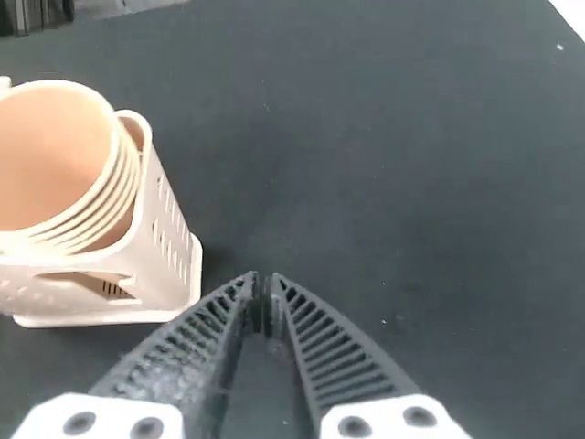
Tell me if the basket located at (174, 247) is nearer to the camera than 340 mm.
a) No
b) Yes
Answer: b
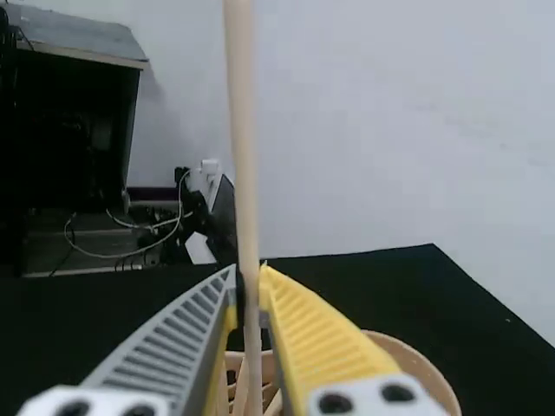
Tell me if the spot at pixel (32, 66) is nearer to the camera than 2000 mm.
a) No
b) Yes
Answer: b
